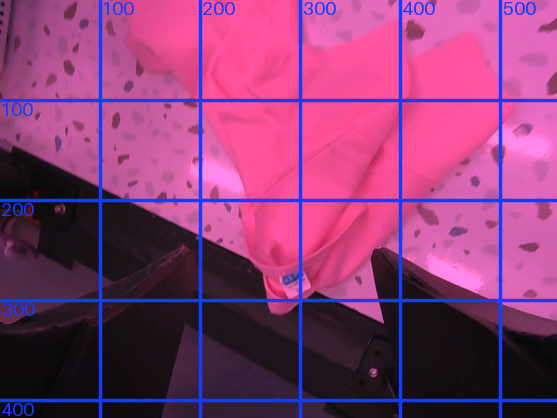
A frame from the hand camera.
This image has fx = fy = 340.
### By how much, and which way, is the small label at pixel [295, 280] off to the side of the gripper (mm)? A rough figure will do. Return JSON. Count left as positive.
{"left_mm": -11}

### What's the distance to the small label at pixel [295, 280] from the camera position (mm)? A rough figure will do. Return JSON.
{"answer_mm": 327}

